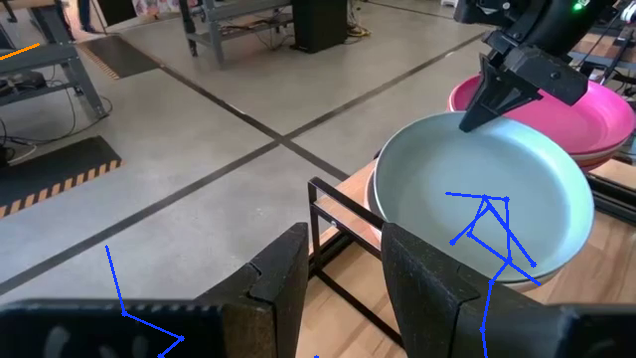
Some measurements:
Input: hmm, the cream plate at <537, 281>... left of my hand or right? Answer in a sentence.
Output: With the gripper as reference, the cream plate at <537, 281> sits to the right.
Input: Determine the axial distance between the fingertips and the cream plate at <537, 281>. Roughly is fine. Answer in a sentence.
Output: Only counting the approach direction, the cream plate at <537, 281> is forward of the fingertip plane by 11cm.
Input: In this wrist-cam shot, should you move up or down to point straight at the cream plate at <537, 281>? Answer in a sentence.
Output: The gripper, to aim squarely at the cream plate at <537, 281>, must move in the image down.
